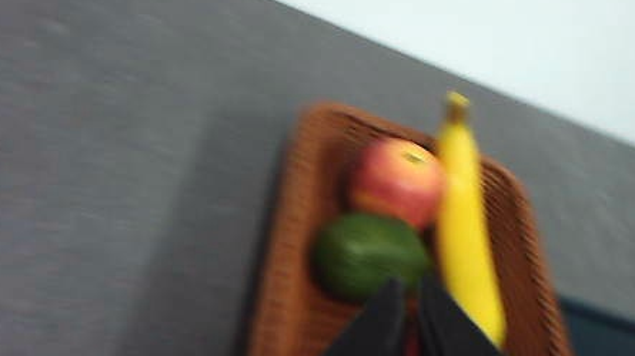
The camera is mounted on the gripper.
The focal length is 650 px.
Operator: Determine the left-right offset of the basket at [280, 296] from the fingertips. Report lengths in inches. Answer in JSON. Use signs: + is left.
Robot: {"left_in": 2.7}
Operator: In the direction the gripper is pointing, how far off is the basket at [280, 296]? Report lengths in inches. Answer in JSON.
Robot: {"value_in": 7.2}
